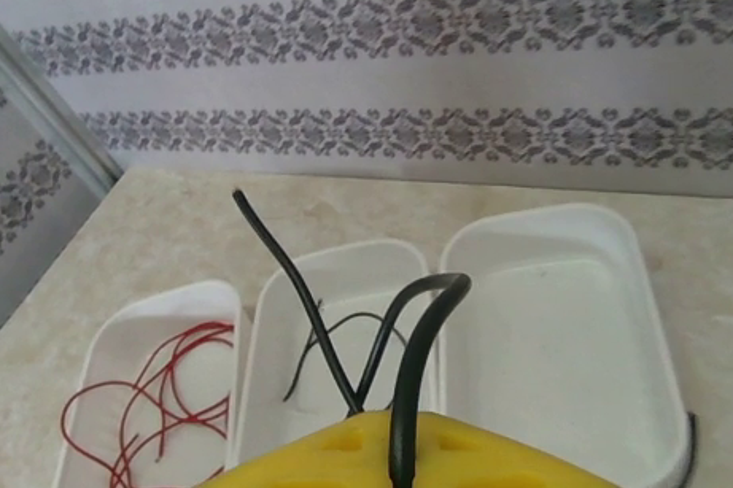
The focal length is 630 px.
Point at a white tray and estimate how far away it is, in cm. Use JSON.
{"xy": [555, 360], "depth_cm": 52.0}
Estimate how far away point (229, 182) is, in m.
0.83
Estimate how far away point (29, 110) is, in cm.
83.4
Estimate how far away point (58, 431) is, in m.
0.63
